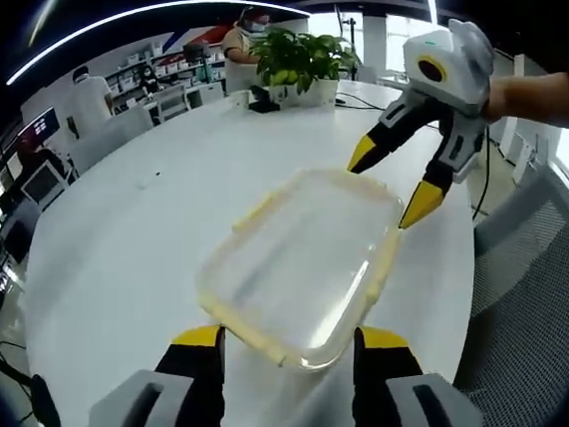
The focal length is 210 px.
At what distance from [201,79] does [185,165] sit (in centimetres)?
452.2

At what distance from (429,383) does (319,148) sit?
1.412 ft

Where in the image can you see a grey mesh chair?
(533,293)

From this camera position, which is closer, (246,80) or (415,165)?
(415,165)

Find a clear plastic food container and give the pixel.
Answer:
[304,263]

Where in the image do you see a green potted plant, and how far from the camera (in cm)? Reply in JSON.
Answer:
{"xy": [299, 59], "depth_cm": 57.1}

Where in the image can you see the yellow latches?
(256,212)

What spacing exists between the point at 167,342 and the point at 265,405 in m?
0.109

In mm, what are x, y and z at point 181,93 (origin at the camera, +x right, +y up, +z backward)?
(-1531, 1821, -2515)

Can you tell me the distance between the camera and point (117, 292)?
19.3cm

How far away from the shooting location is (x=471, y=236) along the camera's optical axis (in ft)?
0.722

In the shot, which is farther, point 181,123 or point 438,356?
point 181,123

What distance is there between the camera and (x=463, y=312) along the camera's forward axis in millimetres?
145

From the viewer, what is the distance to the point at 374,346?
7.6 centimetres

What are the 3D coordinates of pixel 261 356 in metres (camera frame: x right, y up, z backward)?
(-0.020, -0.119, -0.146)

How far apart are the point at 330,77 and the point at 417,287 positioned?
2.407ft

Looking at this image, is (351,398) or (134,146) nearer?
(351,398)

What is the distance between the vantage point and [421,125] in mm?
172

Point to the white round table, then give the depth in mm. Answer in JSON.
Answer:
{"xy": [125, 253], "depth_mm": 242}

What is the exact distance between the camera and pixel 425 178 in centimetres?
14.7

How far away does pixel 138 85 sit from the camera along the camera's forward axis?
3.428m

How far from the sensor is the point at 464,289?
0.541 ft
